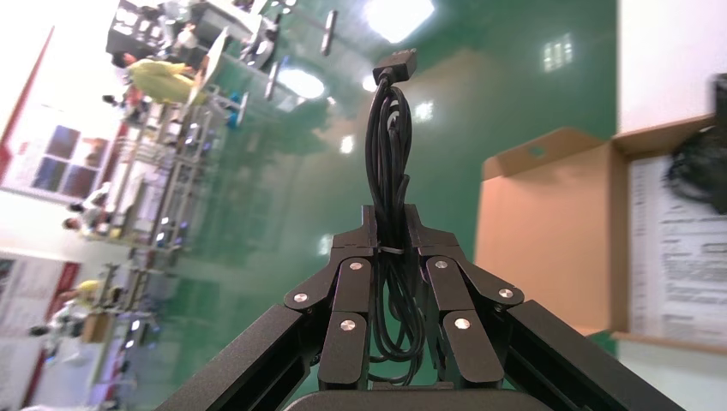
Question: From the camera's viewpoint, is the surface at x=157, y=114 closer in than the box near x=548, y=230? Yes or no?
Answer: no

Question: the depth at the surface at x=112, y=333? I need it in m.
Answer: 3.98 metres

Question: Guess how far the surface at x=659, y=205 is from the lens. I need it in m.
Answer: 0.43 metres

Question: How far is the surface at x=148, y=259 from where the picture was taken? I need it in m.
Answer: 4.21 metres

